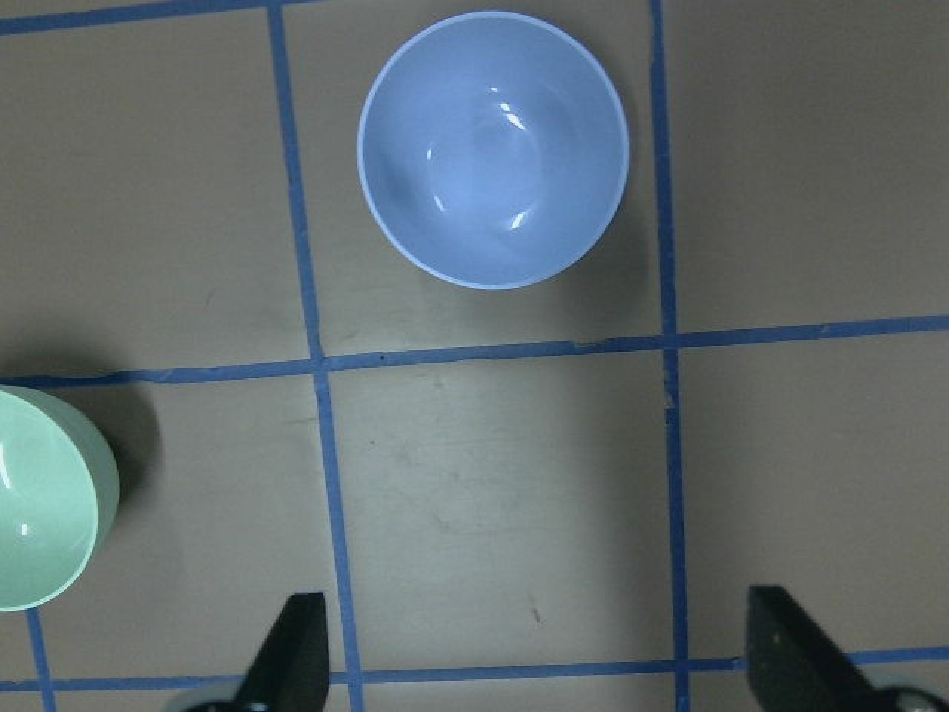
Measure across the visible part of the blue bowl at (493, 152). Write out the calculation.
Actual size ≈ 16.1 cm
Edges: (358, 150), (627, 150)
Apparent size = 627 - 358 = 269 px
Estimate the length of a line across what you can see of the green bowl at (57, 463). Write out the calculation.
Actual size ≈ 12.5 cm
Edges: (59, 399), (59, 594)
Apparent size = 594 - 399 = 195 px
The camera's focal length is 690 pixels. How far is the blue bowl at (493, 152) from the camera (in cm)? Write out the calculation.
Depth = focal length · actual size / apparent size = 690 · 16.1 / 269 = 41.3 cm
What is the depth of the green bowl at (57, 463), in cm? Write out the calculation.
Depth = focal length · actual size / apparent size = 690 · 12.5 / 195 = 44.2 cm
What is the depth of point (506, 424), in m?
0.474
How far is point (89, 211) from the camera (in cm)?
45.9
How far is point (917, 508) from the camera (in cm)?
47.4
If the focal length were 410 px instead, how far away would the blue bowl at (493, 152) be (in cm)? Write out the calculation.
Depth = focal length · actual size / apparent size = 410 · 16.1 / 269 = 24.5 cm
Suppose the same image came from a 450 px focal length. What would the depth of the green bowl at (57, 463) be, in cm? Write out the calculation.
Depth = focal length · actual size / apparent size = 450 · 12.5 / 195 = 28.8 cm
